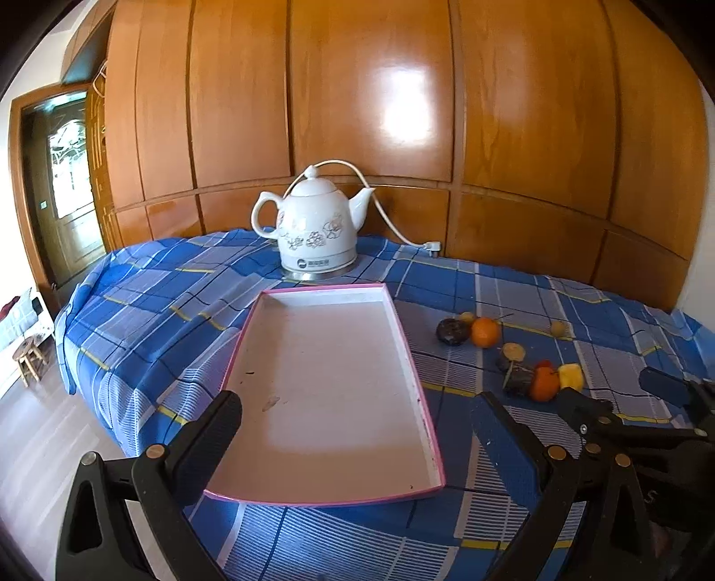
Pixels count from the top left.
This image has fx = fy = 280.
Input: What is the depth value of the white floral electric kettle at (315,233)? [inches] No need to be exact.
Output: 17 inches
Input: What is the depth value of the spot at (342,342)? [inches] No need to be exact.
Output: 13 inches
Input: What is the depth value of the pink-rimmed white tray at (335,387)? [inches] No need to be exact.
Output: 11 inches
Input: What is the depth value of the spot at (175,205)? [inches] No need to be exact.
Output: 31 inches
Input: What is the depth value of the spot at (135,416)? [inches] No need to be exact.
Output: 9 inches
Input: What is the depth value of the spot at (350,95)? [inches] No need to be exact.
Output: 18 inches
